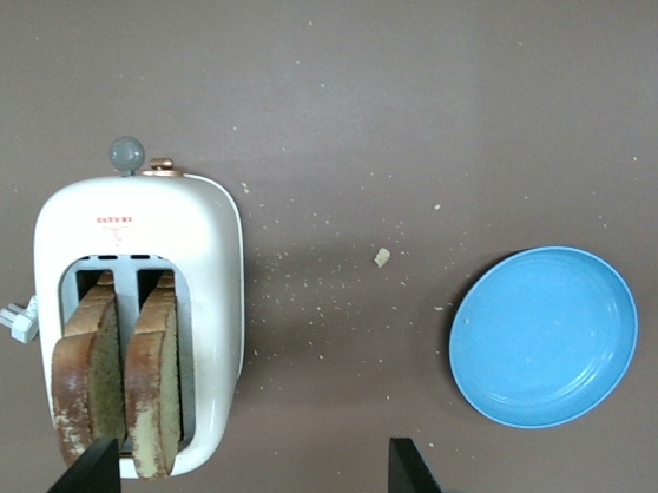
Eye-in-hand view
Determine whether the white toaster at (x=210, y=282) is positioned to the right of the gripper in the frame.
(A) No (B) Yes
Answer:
(A)
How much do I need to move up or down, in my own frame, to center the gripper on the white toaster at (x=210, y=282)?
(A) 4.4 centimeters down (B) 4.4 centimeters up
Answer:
(B)
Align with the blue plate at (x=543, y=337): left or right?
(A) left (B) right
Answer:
(B)
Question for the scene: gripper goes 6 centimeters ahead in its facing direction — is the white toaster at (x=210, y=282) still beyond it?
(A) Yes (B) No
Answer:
(A)
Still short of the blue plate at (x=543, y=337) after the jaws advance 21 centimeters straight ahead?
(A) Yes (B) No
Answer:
(A)
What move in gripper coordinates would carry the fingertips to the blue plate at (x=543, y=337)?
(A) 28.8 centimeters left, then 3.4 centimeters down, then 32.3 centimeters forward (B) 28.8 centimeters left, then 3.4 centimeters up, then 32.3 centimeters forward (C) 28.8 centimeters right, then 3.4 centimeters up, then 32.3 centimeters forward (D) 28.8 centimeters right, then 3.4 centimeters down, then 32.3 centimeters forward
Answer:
(D)
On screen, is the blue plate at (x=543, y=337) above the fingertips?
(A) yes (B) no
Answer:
(A)
